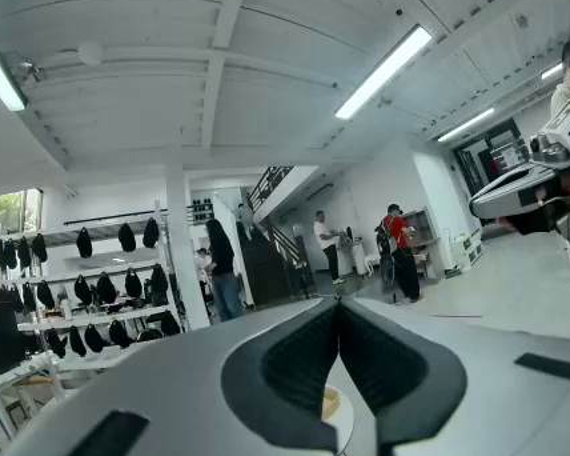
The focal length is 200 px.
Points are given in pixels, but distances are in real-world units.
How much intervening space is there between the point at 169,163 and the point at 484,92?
521.2 centimetres

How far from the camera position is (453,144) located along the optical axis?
3571 millimetres

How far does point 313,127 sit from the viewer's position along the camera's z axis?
2716mm

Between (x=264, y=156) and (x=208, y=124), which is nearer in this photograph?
(x=208, y=124)

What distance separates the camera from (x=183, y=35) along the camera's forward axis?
111.4cm

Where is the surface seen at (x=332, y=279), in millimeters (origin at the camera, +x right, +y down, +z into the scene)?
(1054, 1209, 4564)

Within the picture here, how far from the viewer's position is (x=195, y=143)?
2.61 metres

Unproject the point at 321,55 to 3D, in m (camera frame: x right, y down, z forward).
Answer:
(0.264, -1.619, 1.464)

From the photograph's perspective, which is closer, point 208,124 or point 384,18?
point 384,18

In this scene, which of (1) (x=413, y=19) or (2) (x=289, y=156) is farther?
(2) (x=289, y=156)

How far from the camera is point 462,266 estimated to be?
8.852ft

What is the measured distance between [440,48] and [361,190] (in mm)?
3268

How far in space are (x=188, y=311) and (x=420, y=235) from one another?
3.74 meters

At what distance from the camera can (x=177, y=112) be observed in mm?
1964

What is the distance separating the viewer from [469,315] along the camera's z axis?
1.53 meters

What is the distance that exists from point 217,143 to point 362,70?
2.13 metres

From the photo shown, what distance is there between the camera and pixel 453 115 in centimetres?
258.0
